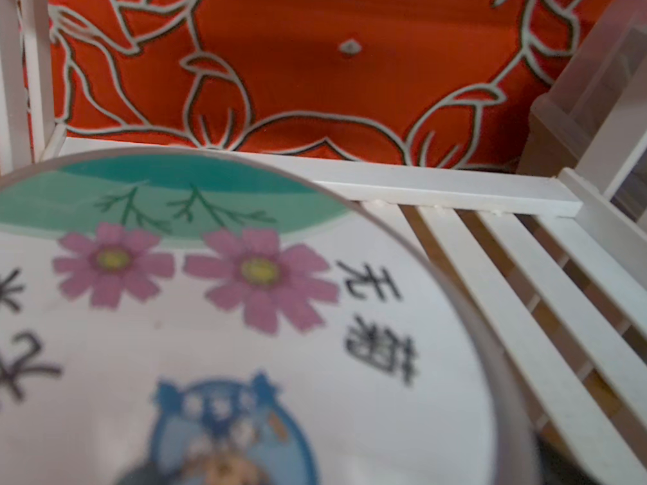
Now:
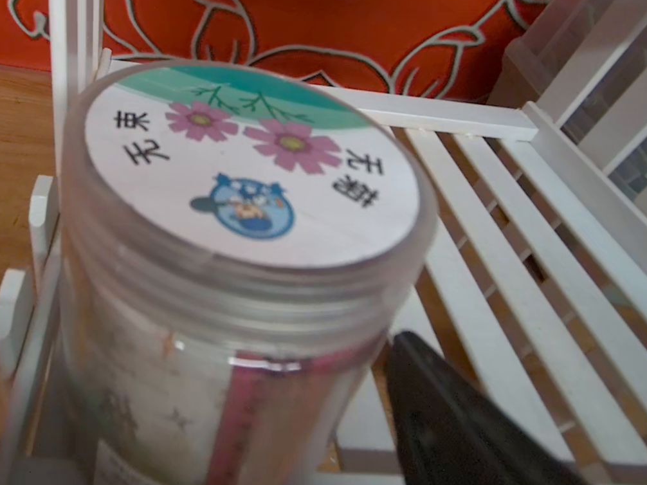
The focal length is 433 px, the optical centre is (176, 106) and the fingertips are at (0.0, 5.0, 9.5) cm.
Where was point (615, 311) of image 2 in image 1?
out of view
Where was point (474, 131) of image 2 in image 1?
[502, 207]
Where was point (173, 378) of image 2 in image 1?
out of view
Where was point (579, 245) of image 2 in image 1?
out of view
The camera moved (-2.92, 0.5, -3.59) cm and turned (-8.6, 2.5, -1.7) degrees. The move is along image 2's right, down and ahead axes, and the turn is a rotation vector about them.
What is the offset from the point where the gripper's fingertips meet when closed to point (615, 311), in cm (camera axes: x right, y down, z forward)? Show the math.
Same point in image 1: out of view, so can't triangulate
Depth by eye ~ 19.0 cm
Right of the camera ~ 19.3 cm
Down from the camera ~ 8.4 cm
From the fingertips = (right, down, depth) - fingertips = (19.3, 8.4, 19.0) - (0.0, 5.0, 9.5) = (19.3, 3.4, 9.5) cm
Between the fingers? no
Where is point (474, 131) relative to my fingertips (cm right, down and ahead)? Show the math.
Same point in image 1: (502, 207)
Lens distortion: small, but non-square pixels can throw off triangulation
Depth by eye ~ 27.7 cm
Right of the camera = (x - centre x) * depth / focal length = (474 - 176) * 27.7 / 433 = 19.1 cm
Down from the camera = (y - centre y) * depth / focal length = (131 - 106) * 27.7 / 433 = 1.6 cm
From the fingertips = (right, down, depth) - fingertips = (19.1, 1.6, 27.7) - (0.0, 5.0, 9.5) = (19.1, -3.4, 18.2) cm
Between the fingers? no
